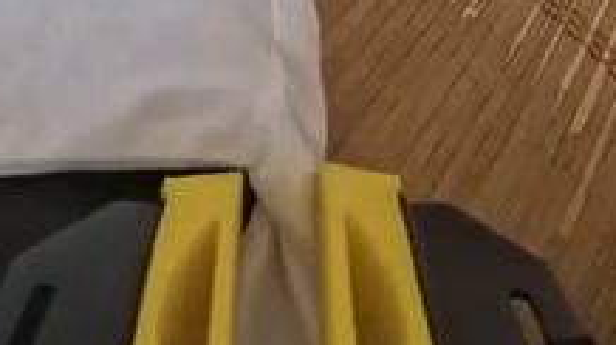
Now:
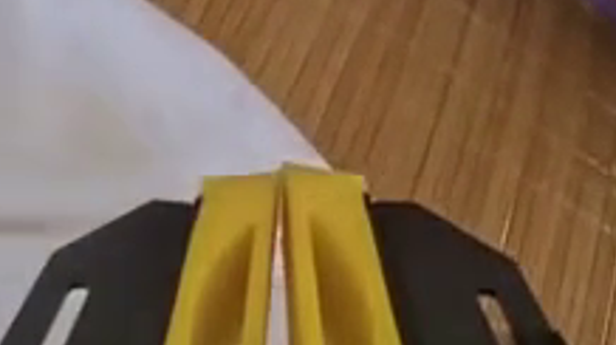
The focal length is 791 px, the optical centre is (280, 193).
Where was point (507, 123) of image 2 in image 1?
out of view
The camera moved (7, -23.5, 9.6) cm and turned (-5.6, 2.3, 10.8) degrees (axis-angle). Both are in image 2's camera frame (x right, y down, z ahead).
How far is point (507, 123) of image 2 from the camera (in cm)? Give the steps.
Match in image 1: out of view, so can't triangulate
Depth by eye ≈ 26.0 cm
